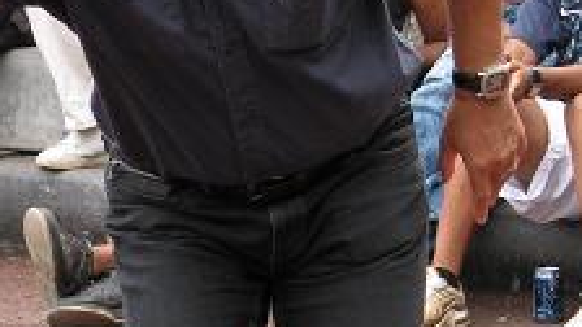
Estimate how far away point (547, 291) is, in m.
8.914
